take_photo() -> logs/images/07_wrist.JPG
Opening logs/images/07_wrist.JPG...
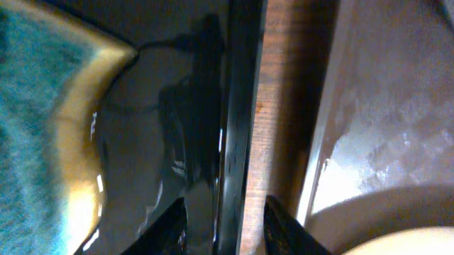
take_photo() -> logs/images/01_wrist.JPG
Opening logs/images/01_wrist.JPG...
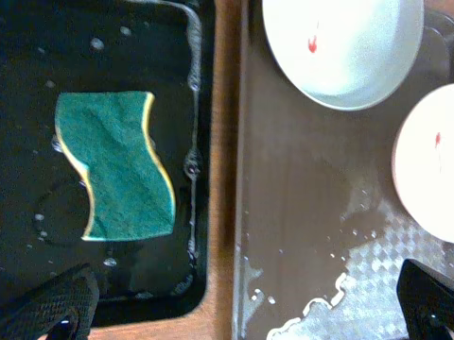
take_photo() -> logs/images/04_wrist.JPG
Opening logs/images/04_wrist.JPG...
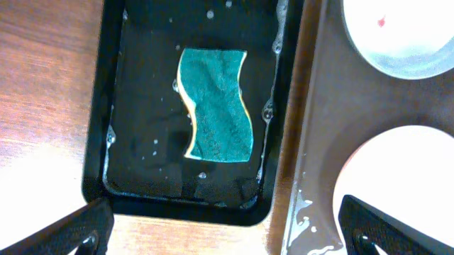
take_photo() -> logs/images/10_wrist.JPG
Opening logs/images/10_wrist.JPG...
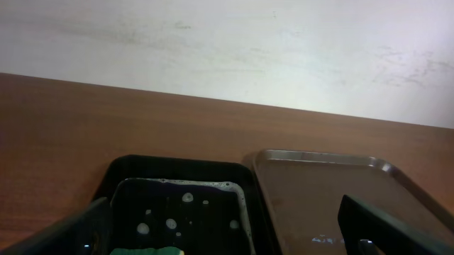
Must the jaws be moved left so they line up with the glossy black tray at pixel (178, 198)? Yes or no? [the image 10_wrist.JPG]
Yes.

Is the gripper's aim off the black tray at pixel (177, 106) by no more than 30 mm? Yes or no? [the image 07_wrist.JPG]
No.

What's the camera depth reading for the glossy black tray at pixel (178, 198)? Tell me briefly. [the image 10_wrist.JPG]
307 mm.

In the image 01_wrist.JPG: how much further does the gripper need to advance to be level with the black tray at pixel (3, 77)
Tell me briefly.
Something like 169 mm.

